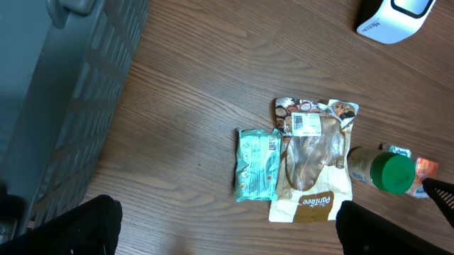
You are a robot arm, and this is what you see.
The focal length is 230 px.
Of the jar and the pale green packet at (x=259, y=142), how many sit further right in the photo than the pale green packet at (x=259, y=142): one or none?
Answer:
one
If this photo were rotated 90 degrees counterclockwise, would the jar be above or below the pale green packet at (x=259, y=142)?
Answer:
above
